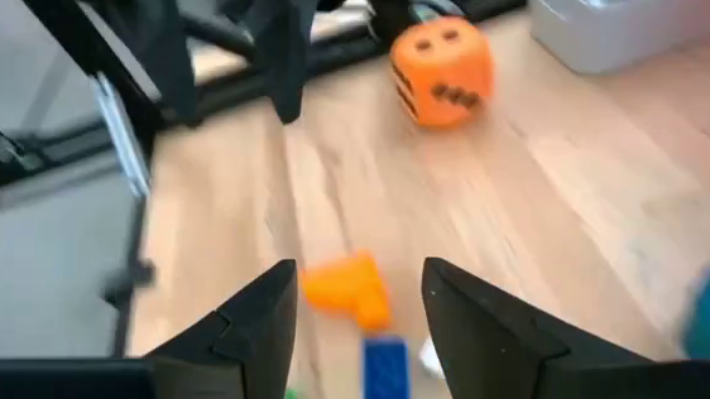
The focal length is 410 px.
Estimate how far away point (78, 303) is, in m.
1.501
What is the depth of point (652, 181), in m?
0.334
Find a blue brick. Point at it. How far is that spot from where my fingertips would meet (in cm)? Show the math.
Where the fingertips would meet: pixel (358, 274), depth ~ 10.9 cm
Blue brick: pixel (385, 371), depth ~ 28.5 cm
Forward = object depth - fingertip depth = 28.5 - 10.9 = 17.6 cm
Right of the fingertips ~ 3.7 cm
Down from the fingertips ~ 9.9 cm
Straight-line distance = sqrt(forward**2 + right**2 + down**2) = sqrt(17.6**2 + 3.7**2 + 9.9**2) = 20.5 cm
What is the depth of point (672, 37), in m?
0.391
